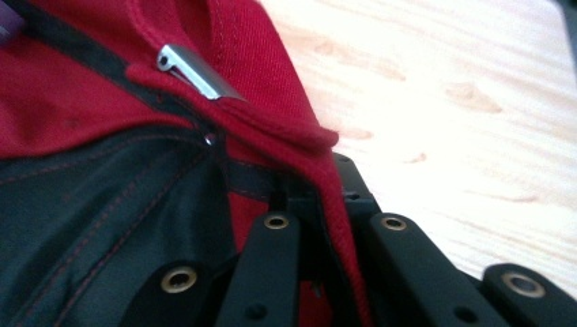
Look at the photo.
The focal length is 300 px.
1. Depth estimate for the point at (19, 254), please.
9.5 centimeters.
2. Locate a metal buckle and estimate the distance from the camera (cm).
(198, 74), 10.5 centimeters
3. From where this photo was taken, how far away is the point at (464, 215)?
15.6 centimeters.
